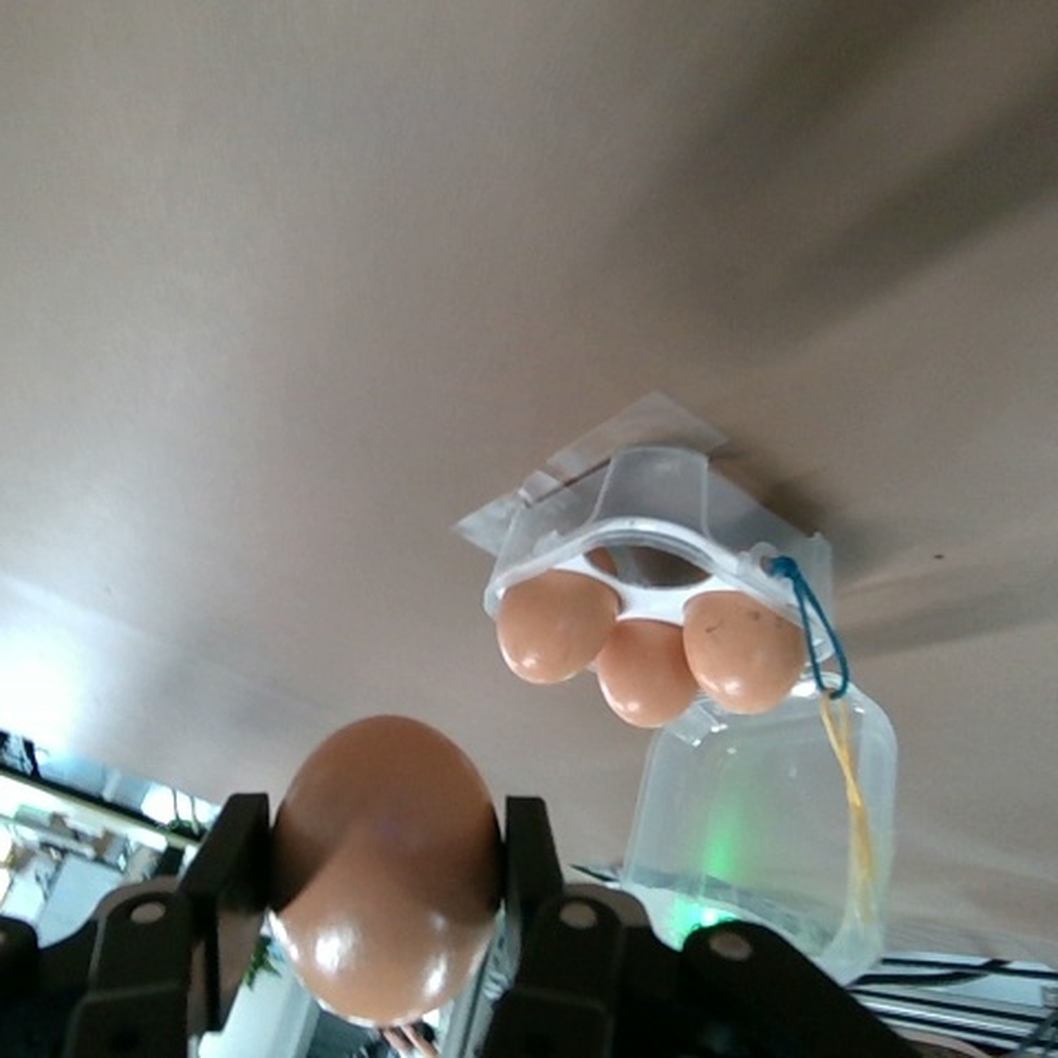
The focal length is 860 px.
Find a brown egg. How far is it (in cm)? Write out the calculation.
Location: (741, 649)
Edges: (684, 618), (792, 687)
Span in pixels = sqrt((792 - 684)^2 + (687 - 618)^2) = 128 px
Real span: about 4.0 cm
Depth = focal length * real span / span in pixels = 860 * 4.0 / 128 = 26.9 cm
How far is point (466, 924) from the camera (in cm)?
14.6
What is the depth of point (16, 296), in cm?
30.3
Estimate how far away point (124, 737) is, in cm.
104.2
